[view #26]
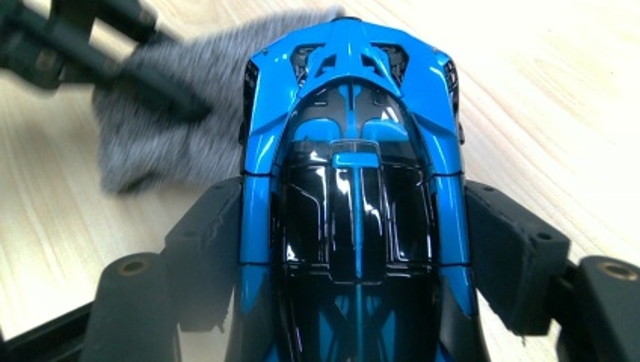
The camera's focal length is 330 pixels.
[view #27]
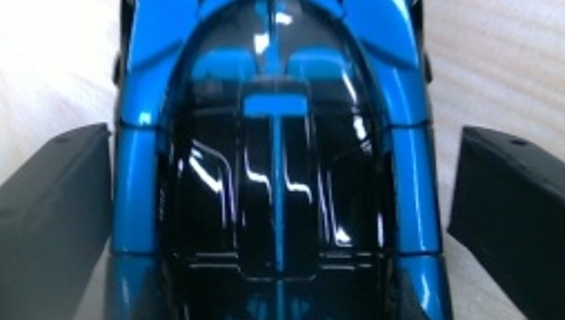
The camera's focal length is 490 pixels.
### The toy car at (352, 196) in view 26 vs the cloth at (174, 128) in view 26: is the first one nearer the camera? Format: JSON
{"value": true}

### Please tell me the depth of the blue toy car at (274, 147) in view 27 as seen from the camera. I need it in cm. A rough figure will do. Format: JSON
{"value_cm": 8}

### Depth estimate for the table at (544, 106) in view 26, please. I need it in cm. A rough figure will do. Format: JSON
{"value_cm": 22}

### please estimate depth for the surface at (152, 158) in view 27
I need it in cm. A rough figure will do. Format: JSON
{"value_cm": 8}

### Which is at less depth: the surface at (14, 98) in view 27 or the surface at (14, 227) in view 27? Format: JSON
{"value": "surface at (14, 227) in view 27"}

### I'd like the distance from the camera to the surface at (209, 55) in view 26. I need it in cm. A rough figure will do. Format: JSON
{"value_cm": 16}

